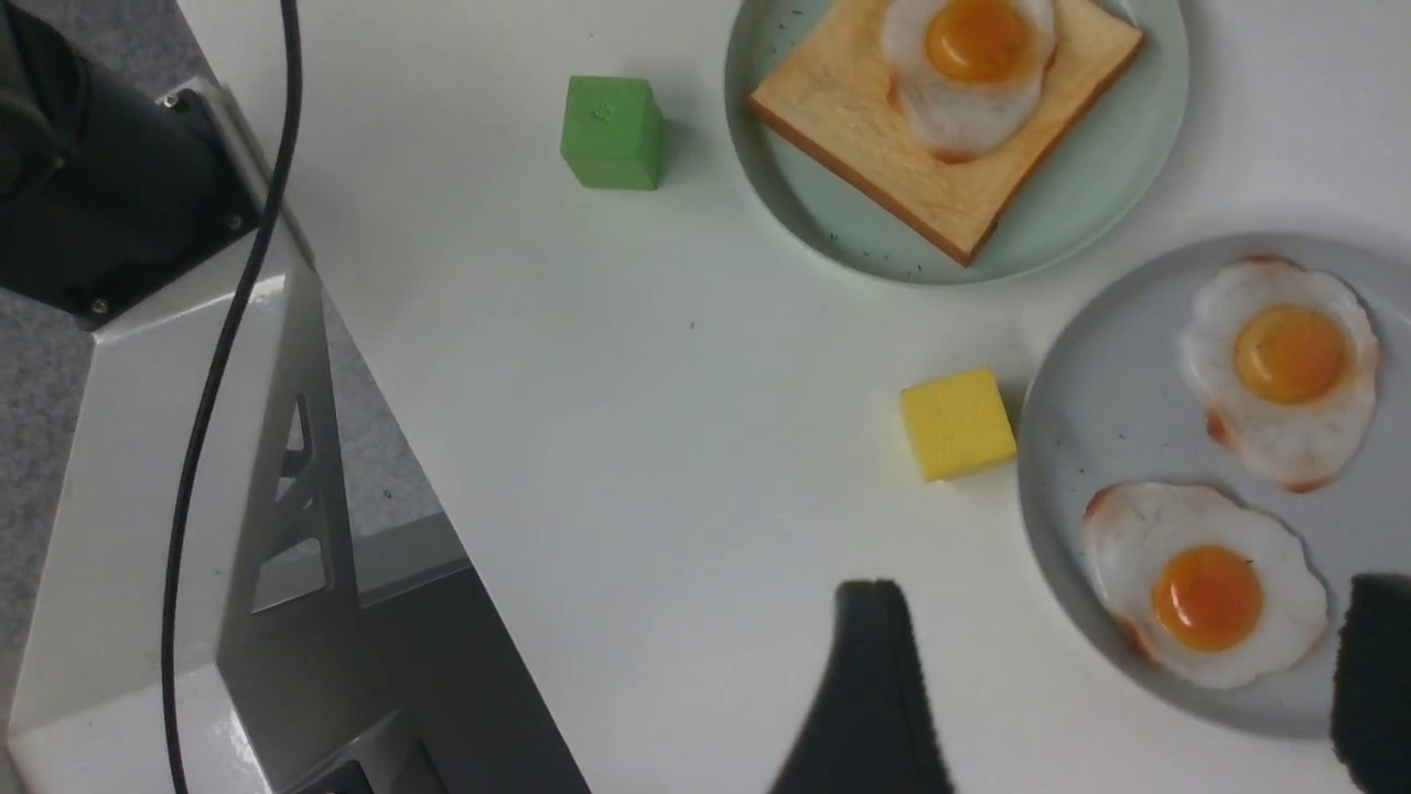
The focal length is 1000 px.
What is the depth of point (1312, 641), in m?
0.367
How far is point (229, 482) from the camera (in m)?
0.488
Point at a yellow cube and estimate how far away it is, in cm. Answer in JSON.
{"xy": [952, 406], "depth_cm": 37.4}
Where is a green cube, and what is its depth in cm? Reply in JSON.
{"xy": [610, 147], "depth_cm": 41.4}
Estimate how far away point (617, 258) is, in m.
0.442
